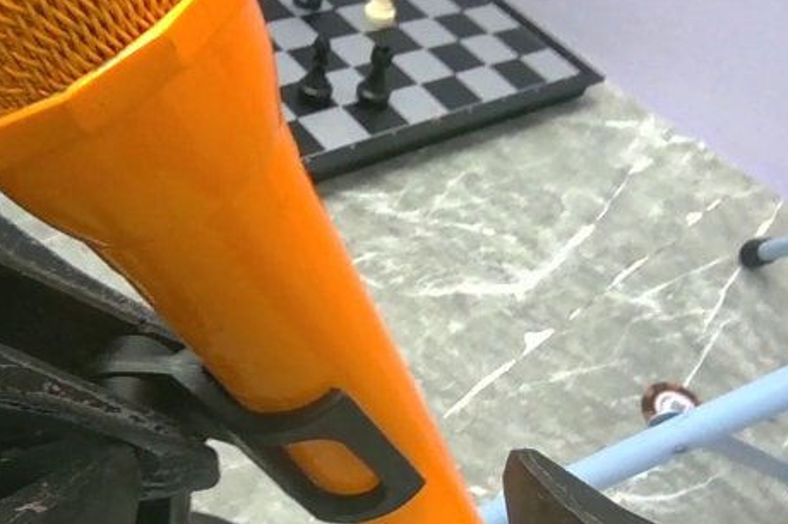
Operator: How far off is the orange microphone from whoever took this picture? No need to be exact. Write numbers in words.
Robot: Eight centimetres.
